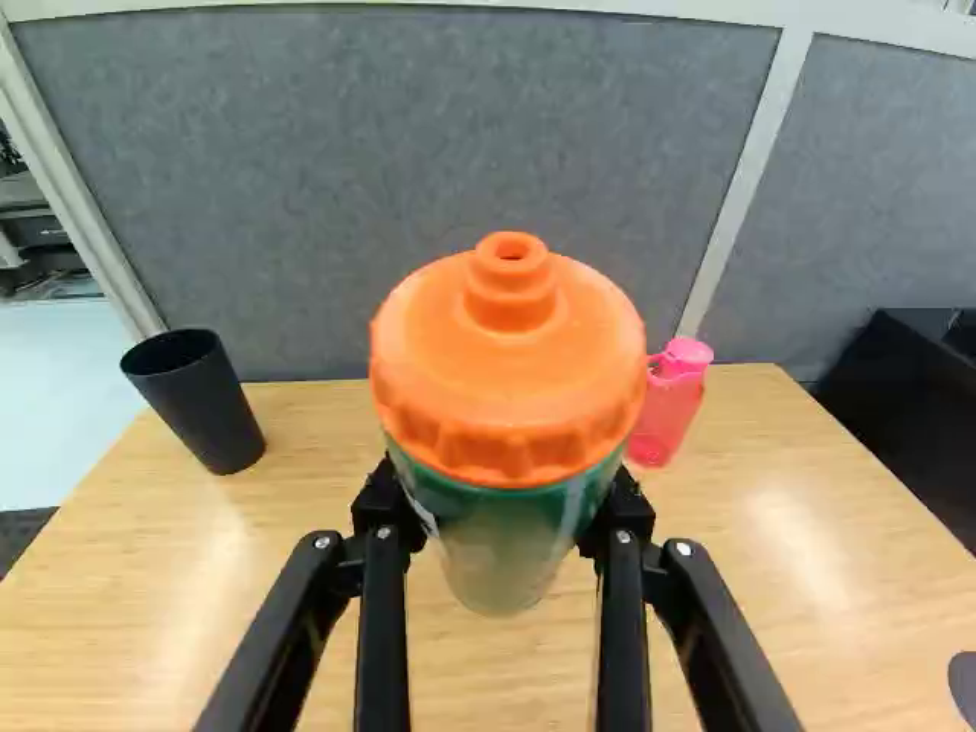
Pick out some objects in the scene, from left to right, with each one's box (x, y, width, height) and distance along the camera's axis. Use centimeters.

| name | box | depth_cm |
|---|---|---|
| black cup | [120, 329, 145, 145] | 35.1 |
| pink plastic bottle | [627, 337, 87, 130] | 38.4 |

